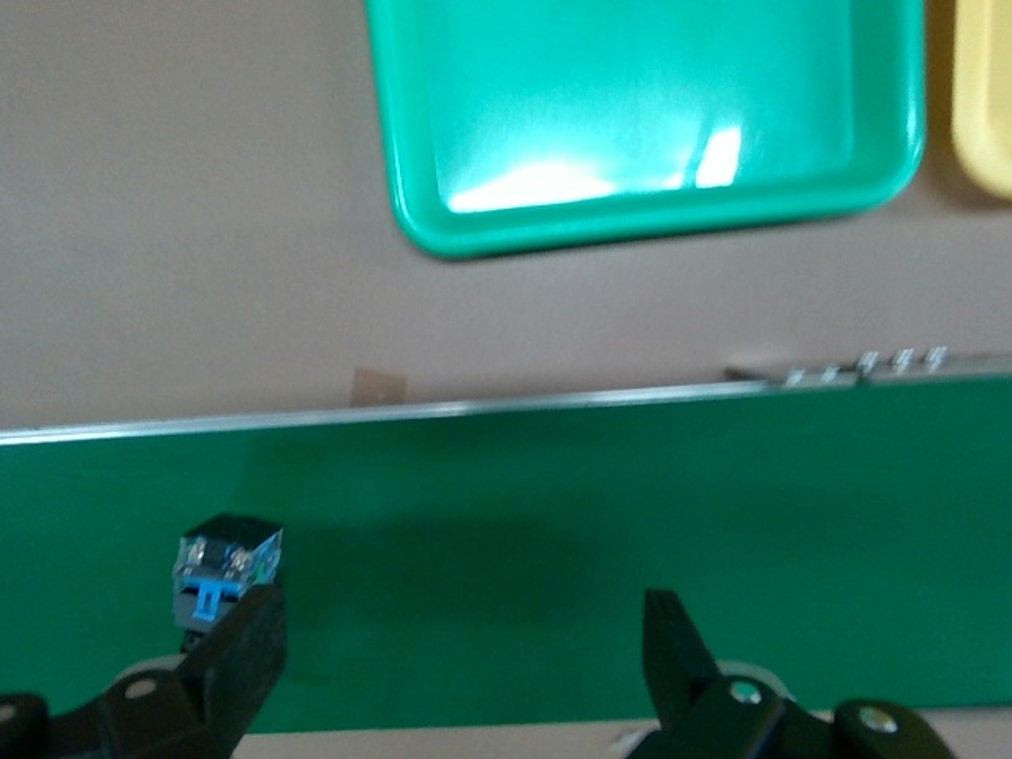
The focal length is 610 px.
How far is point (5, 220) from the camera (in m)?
0.328
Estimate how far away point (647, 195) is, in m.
0.311
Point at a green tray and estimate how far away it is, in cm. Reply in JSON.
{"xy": [549, 122], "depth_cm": 31.0}
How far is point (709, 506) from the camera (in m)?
0.263
